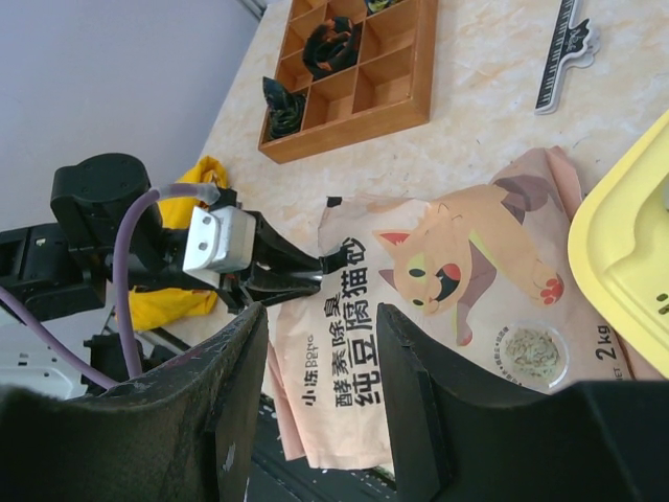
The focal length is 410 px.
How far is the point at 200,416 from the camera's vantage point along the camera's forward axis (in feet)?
0.223

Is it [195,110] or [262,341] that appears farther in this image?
[195,110]

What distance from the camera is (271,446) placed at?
48.0cm

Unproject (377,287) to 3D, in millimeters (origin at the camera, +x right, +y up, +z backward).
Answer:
(37, -28, -353)

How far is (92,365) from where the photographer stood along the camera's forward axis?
0.490 metres

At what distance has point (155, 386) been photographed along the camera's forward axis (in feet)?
0.243

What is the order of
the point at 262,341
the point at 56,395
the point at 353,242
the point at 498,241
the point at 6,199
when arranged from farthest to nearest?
1. the point at 6,199
2. the point at 56,395
3. the point at 353,242
4. the point at 498,241
5. the point at 262,341

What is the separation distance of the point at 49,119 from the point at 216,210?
598 millimetres

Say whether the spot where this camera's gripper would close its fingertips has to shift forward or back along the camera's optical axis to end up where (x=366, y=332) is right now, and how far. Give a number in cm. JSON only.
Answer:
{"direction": "forward", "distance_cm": 20.5}

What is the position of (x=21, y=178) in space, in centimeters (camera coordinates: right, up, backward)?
(-52.2, 12.7, -67.4)

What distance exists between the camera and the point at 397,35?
58.5 cm

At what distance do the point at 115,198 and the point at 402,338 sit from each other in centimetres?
26.3

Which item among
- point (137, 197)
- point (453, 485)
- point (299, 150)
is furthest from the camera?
point (299, 150)

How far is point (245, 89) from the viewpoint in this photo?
2.684 feet

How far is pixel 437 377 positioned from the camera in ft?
0.268

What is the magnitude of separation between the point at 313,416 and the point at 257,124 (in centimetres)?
54.9

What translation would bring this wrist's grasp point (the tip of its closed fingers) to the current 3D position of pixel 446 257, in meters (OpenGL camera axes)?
(0.096, 0.017, -0.188)

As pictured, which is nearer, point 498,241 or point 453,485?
point 453,485

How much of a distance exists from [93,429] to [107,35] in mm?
893

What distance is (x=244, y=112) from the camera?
2.586ft

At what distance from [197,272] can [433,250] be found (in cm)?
18.8

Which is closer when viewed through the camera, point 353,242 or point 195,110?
point 353,242

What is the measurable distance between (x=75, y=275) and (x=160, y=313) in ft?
1.083

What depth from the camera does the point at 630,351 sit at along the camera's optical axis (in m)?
0.297

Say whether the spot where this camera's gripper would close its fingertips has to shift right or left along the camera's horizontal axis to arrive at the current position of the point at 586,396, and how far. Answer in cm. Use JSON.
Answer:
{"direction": "right", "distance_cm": 2.6}

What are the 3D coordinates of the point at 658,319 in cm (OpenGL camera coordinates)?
(19.0, -3.8, -23.7)

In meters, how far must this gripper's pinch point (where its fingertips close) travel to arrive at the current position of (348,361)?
0.221
